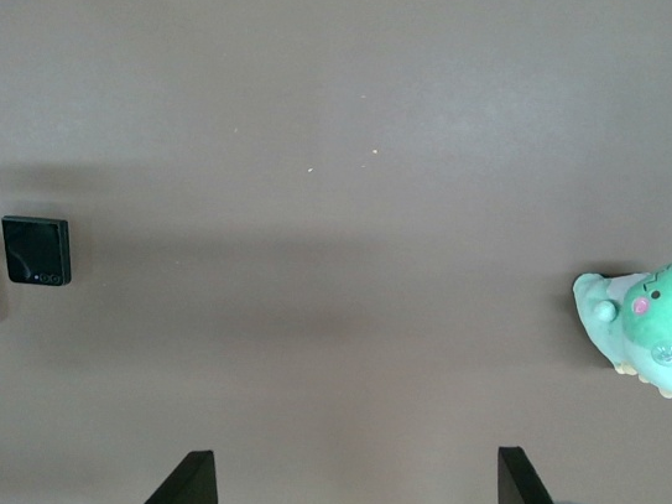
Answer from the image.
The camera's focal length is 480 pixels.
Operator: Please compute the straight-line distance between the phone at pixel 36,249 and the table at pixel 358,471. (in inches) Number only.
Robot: 19.9
